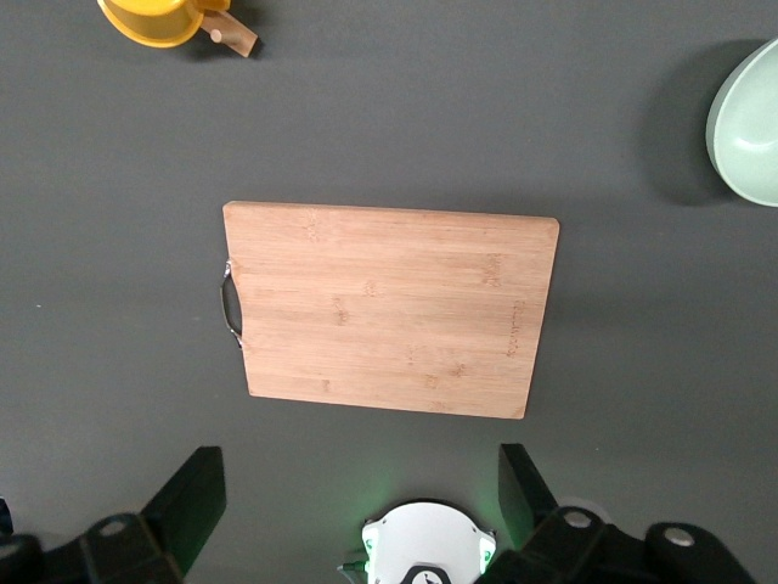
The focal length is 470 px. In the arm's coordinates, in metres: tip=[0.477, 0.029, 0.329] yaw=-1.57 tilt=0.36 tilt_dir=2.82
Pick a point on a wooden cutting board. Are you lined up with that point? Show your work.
Wooden cutting board: at (398, 309)
Spot straight below the gripper: (419, 223)
Offset right in the picture: about -0.023 m
Offset up in the picture: about -0.095 m
Picture right, in the arm's axes = (cos(yaw), sin(yaw)) = (cos(-1.57), sin(-1.57)) = (0.001, -1.000)
Picture up, in the arm's axes = (-sin(yaw), cos(yaw)) = (1.000, 0.001)
Move = offset right * picture right + offset up * picture up = -0.023 * (0.001, -1.000) + (-0.095) * (1.000, 0.001) = (-0.095, 0.023) m
New position = tip + move = (0.477, 0.029) + (-0.095, 0.023) = (0.382, 0.052) m
Length of the move = sqrt((-0.095)^2 + 0.023^2) = 0.098 m
Lined up (within 0.02 m)? 0.098 >= 0.02, so no
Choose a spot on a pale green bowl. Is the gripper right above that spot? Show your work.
Pale green bowl: at (742, 134)
Spot straight below the gripper: (419, 223)
Offset right in the picture: about 0.271 m
Offset up in the picture: about 0.082 m
Picture right, in the arm's axes = (cos(yaw), sin(yaw)) = (cos(-1.57), sin(-1.57)) = (0.001, -1.000)
Picture up, in the arm's axes = (-sin(yaw), cos(yaw)) = (1.000, 0.001)
Move = offset right * picture right + offset up * picture up = 0.271 * (0.001, -1.000) + 0.082 * (1.000, 0.001) = (0.082, -0.271) m
New position = tip + move = (0.477, 0.029) + (0.082, -0.271) = (0.559, -0.242) m
Length of the move = sqrt(0.082^2 + (-0.271)^2) = 0.283 m
Lined up (within 0.02 m)? 0.283 >= 0.02, so no
